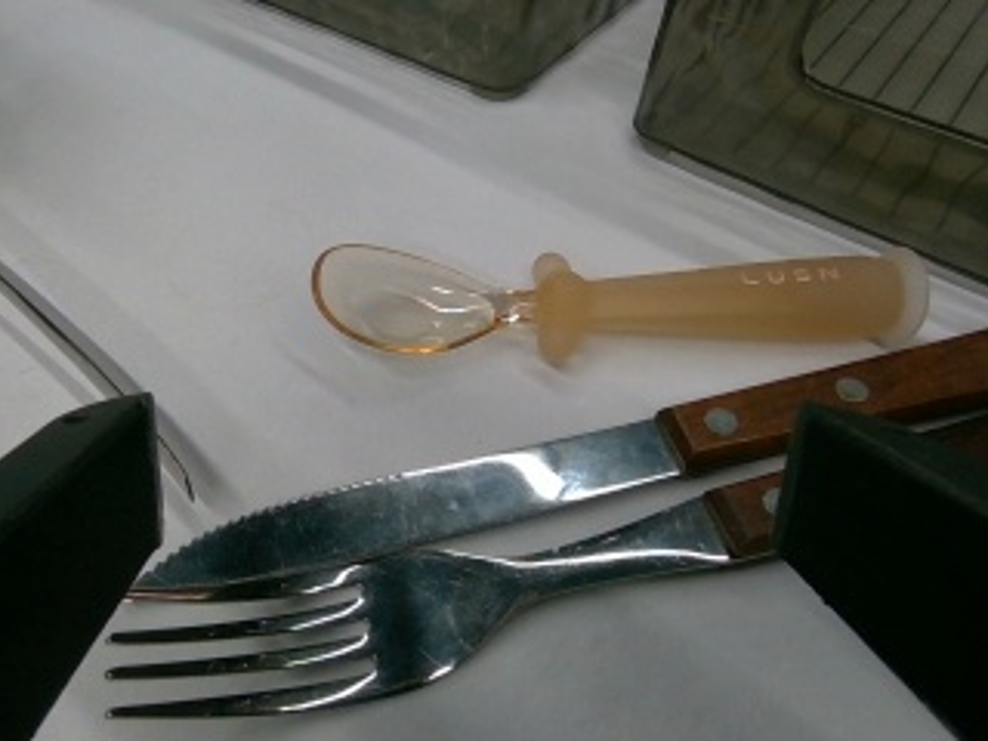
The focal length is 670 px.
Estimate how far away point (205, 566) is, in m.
0.125
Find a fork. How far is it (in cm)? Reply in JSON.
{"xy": [433, 600], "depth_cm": 11.8}
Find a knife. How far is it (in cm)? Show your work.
Position in the image: (974, 372)
Edge pixels: (587, 433), (602, 493)
Size in pixels = √((602 - 587)² + (493 - 433)²) = 62 px
True size ≈ 1.3 cm
Depth = focal length · true size / size in pixels = 670 · 1.3 / 62 = 14.0 cm
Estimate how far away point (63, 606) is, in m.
0.063
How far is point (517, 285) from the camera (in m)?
0.163
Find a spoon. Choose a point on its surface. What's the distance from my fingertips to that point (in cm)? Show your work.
Where the fingertips would meet: at (450, 409), depth ≈ 11.2 cm
Spoon: at (399, 301), depth ≈ 16.2 cm
Forward = object depth - fingertip depth = 16.2 - 11.2 = 5.0 cm
Right of the fingertips ≈ -0.8 cm
Down from the fingertips ≈ -2.3 cm
Straight-line distance = √(forward² + right² + down²) = √(5.0² + (-0.8)² + (-2.3)²) = 5.6 cm
